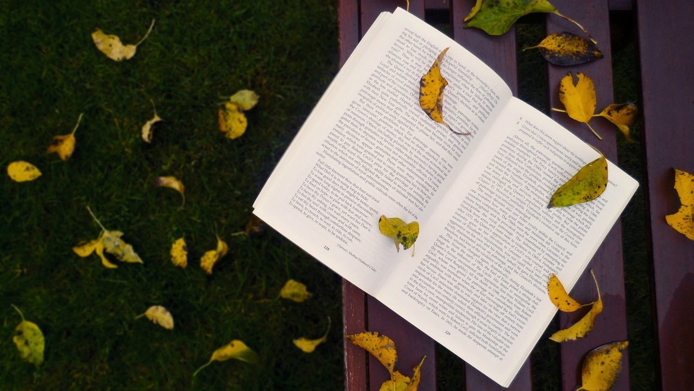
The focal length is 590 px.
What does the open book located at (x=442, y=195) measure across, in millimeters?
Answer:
That'd be about 254 mm.
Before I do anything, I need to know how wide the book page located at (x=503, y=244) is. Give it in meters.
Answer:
The book page located at (x=503, y=244): about 0.125 m.
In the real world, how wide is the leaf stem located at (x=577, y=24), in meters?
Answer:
Around 0.002 m across.
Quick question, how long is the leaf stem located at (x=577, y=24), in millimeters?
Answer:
It comes to about 44 mm.
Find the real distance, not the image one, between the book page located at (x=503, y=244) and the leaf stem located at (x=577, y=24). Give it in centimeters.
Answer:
19.6 cm or so.
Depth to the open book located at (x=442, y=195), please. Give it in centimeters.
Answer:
Around 48.3 cm.
